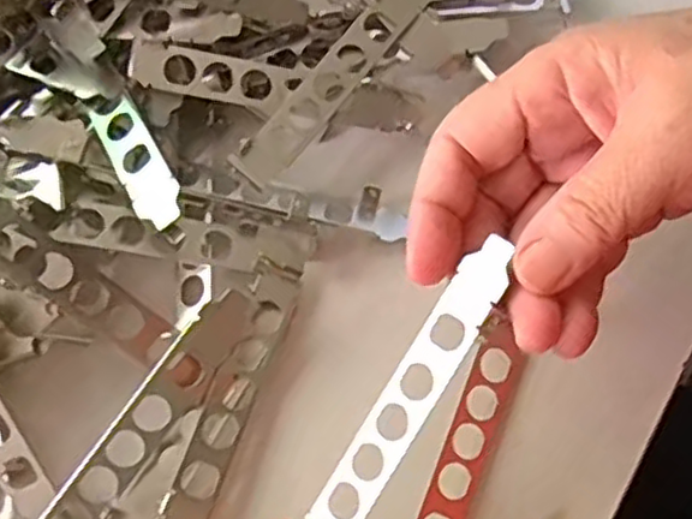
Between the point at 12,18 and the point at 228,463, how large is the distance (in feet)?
0.65

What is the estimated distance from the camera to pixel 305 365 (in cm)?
32.0

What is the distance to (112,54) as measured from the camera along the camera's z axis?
333 millimetres

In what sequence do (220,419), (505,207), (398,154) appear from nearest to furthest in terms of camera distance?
(505,207) < (220,419) < (398,154)

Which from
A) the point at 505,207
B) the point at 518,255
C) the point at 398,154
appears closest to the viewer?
the point at 518,255

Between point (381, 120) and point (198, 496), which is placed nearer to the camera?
point (198, 496)

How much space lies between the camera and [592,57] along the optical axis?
0.798ft

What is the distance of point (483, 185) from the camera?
274 millimetres

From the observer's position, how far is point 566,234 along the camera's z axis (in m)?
0.24

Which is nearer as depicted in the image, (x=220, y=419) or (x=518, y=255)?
(x=518, y=255)

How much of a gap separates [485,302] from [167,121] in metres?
0.18

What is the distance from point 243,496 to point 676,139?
7.87 inches

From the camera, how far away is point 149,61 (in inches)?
12.95

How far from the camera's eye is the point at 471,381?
0.31 meters

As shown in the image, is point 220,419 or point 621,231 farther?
point 220,419

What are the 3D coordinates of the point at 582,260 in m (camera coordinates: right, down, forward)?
(0.073, 0.000, 0.242)

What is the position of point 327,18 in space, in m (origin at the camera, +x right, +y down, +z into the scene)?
(-0.008, -0.105, 0.347)

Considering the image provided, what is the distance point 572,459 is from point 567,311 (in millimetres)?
79

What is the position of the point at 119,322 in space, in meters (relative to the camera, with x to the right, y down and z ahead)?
(-0.084, 0.023, 0.304)

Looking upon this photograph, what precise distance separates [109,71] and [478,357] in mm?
188

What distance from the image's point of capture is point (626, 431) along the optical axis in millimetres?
306

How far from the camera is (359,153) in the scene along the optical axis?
34.7 centimetres

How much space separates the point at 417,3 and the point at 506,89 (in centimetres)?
10.8
